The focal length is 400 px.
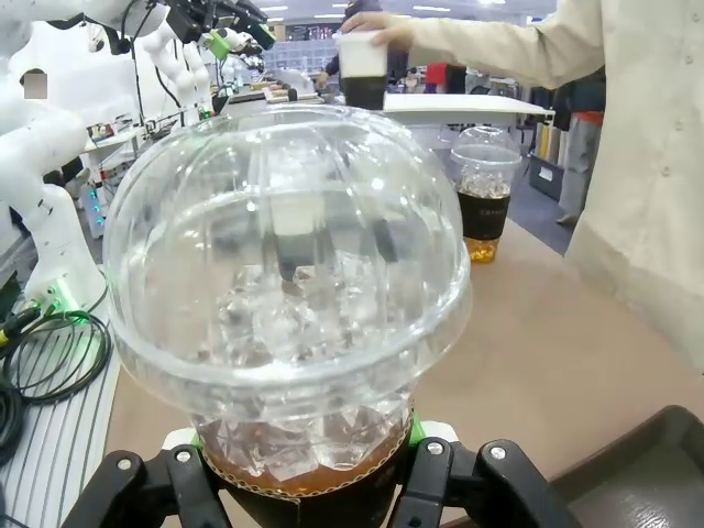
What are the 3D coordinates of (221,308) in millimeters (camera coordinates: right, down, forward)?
(-26, 7, 75)

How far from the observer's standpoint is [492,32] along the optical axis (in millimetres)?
489

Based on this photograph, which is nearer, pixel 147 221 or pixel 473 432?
pixel 147 221

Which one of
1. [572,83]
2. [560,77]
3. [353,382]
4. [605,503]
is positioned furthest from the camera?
[572,83]

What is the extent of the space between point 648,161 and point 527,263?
0.22 meters

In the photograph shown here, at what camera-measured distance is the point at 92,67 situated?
1.79m

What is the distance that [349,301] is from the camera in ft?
0.26

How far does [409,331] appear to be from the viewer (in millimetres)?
80

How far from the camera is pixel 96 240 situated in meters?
2.68

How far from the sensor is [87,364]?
569 mm

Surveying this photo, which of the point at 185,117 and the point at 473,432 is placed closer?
the point at 473,432

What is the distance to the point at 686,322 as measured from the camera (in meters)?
0.36

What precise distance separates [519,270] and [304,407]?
0.50m

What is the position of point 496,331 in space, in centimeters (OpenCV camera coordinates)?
(15.3, 6.2, 40.4)

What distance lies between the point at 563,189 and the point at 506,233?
8.083 feet

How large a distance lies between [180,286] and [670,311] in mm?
531

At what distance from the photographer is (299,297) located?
77 millimetres

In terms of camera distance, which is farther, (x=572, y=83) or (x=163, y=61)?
(x=572, y=83)

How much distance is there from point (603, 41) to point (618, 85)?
101 millimetres

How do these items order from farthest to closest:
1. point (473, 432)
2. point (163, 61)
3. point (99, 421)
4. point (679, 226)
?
point (163, 61) > point (99, 421) > point (679, 226) > point (473, 432)

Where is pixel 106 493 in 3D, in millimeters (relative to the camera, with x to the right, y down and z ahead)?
(-58, 52, 71)

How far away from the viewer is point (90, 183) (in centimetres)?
246.8

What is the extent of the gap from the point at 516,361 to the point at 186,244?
14.11 inches
